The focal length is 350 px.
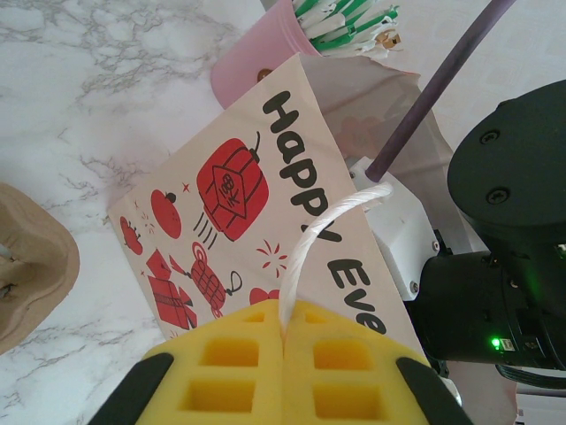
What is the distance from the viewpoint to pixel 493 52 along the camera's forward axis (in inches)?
19.81

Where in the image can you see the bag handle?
[305,247]

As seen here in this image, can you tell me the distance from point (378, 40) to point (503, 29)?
0.821ft

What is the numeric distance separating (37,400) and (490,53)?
2.178ft

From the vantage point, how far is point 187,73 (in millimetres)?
446

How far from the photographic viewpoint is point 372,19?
1.172 ft

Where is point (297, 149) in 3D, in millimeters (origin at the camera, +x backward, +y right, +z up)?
(-151, 7, 27)

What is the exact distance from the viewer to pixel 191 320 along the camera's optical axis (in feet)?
0.892

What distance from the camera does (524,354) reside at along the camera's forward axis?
0.146 metres

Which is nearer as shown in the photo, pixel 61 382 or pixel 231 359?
pixel 231 359

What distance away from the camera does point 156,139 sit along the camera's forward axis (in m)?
0.386

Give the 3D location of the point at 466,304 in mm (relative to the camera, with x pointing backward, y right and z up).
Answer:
(-162, 87, -44)

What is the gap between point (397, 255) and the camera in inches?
6.72

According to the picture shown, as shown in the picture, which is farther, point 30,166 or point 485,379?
point 30,166

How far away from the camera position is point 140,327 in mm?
318

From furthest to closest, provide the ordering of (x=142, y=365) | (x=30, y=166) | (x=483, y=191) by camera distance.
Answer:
(x=30, y=166)
(x=483, y=191)
(x=142, y=365)

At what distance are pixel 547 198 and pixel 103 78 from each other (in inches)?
15.77

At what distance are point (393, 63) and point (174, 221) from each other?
513 mm
